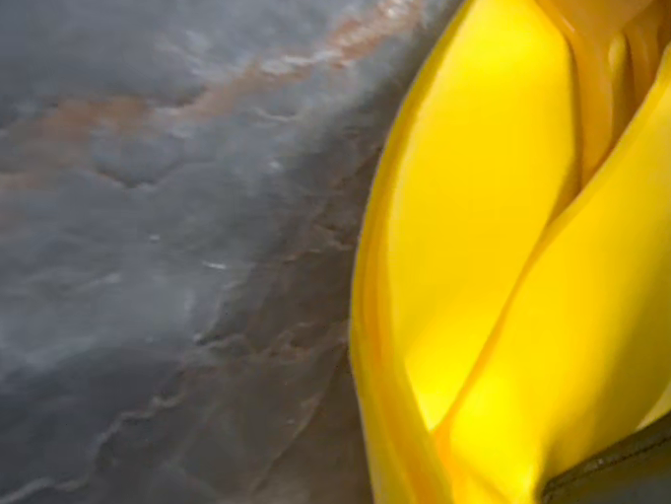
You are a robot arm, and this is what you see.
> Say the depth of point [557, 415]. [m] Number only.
0.15
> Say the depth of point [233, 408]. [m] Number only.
0.12
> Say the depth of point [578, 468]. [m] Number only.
0.15
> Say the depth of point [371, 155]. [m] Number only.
0.13
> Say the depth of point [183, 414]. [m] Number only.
0.12
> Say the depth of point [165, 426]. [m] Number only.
0.12
